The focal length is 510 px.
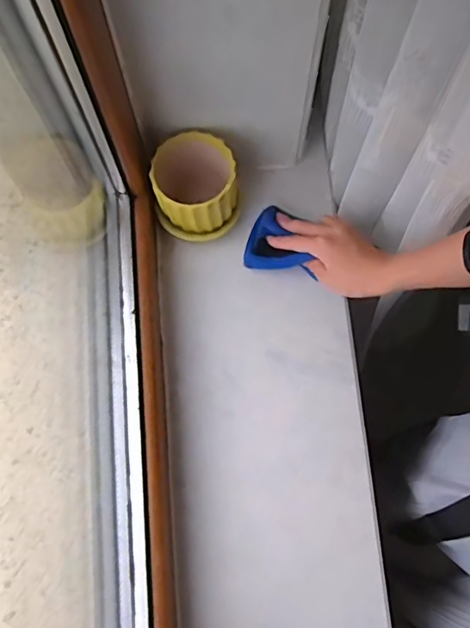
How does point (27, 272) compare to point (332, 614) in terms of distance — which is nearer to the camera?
point (332, 614)

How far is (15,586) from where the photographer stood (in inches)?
19.91

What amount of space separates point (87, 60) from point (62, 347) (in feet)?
0.94

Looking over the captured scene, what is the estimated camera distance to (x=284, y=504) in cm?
48.6

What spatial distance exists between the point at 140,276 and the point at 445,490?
37.3cm

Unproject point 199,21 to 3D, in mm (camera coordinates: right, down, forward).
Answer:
(-24, -233, 450)

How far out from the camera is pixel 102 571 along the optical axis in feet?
1.46

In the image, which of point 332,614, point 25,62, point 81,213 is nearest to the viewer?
point 25,62

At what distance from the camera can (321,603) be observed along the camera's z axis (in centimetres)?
46.2

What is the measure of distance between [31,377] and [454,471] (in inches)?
17.76

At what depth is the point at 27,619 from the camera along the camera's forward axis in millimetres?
494

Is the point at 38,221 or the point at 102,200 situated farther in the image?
the point at 38,221

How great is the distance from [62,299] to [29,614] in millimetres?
323

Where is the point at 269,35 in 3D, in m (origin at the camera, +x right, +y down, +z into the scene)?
(0.034, -0.235, 0.466)

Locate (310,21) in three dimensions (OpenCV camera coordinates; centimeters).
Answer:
(6.9, -24.4, 45.6)

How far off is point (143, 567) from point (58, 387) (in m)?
0.21

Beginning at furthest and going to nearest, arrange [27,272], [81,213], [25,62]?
1. [27,272]
2. [81,213]
3. [25,62]

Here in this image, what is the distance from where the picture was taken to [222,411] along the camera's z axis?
515mm

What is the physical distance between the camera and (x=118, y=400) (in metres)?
0.49

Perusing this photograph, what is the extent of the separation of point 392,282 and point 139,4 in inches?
12.15

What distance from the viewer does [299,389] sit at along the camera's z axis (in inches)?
20.72

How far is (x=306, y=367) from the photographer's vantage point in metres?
0.54

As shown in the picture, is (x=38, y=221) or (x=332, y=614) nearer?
(x=332, y=614)
